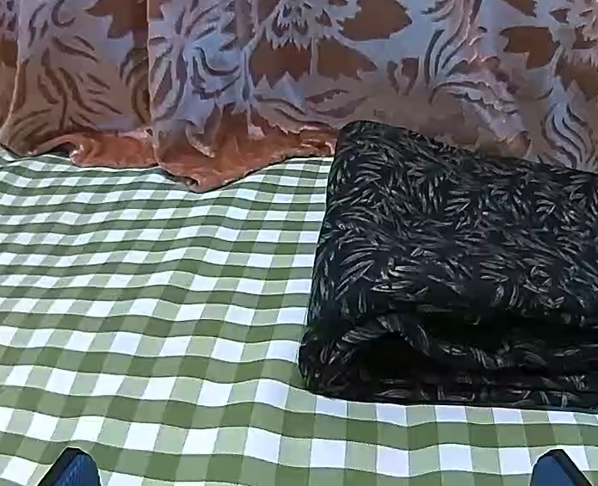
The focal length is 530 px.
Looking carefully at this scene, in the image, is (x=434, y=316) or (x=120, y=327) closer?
(x=434, y=316)

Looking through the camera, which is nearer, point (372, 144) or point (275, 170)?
point (372, 144)

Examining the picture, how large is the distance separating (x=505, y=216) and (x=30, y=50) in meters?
0.428

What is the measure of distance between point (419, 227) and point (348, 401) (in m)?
0.110

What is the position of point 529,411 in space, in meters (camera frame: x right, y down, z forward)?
(0.113, 0.080, 0.232)

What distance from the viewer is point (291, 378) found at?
251 mm

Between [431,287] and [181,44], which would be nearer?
[431,287]

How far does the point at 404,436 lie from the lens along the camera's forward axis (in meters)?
0.223

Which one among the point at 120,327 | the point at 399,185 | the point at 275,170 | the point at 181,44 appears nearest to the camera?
the point at 120,327

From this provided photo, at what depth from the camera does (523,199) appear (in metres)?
0.333

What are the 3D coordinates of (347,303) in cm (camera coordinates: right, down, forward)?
(2.0, 2.5, 21.7)

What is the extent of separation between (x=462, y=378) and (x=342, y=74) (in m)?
0.330

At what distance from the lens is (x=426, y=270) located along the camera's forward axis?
22.1 centimetres

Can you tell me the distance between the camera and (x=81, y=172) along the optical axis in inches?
18.49

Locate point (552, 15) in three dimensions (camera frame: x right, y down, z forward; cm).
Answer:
(21.1, -20.0, 38.8)

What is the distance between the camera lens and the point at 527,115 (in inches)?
18.18

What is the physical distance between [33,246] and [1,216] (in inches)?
3.07

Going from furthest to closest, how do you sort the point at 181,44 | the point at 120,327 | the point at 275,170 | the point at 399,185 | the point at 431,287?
the point at 275,170 → the point at 181,44 → the point at 399,185 → the point at 120,327 → the point at 431,287

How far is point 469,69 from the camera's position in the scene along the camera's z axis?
44.2 cm

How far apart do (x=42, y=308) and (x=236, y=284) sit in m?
0.124

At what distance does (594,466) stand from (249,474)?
0.157 m

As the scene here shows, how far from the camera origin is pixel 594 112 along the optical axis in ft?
1.429

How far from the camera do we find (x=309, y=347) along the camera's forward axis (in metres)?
0.233
